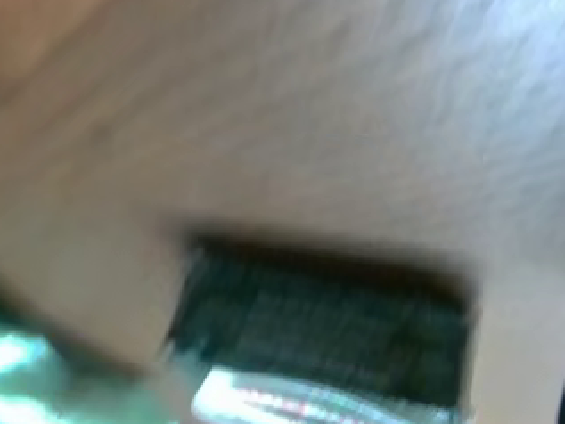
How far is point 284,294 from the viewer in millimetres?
121

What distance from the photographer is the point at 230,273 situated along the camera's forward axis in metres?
0.126

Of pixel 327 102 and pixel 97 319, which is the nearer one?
pixel 327 102

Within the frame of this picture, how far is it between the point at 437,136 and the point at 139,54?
0.044 metres

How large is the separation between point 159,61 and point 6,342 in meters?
0.160

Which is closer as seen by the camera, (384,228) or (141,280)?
(384,228)

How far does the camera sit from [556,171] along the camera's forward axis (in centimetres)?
8.2

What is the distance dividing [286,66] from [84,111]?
0.127ft

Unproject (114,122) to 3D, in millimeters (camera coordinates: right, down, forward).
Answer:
(-28, -15, 97)

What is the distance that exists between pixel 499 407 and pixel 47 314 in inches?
5.80

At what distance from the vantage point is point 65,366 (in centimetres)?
23.1

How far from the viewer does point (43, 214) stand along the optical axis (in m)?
0.133

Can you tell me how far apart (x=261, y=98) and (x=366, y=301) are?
0.052m

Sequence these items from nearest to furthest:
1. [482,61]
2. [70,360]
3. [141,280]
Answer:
1. [482,61]
2. [141,280]
3. [70,360]

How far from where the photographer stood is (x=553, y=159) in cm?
8.0

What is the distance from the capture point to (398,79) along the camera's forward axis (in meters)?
0.076

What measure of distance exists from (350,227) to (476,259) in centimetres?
2.3

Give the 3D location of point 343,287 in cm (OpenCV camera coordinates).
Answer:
(1.3, 1.6, 12.2)

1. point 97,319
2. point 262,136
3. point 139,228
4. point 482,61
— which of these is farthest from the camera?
point 97,319

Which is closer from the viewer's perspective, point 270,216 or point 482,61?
point 482,61

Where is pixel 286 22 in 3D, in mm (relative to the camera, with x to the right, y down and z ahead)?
(0, -23, 72)

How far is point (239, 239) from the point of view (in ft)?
0.392

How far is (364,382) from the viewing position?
0.353 feet
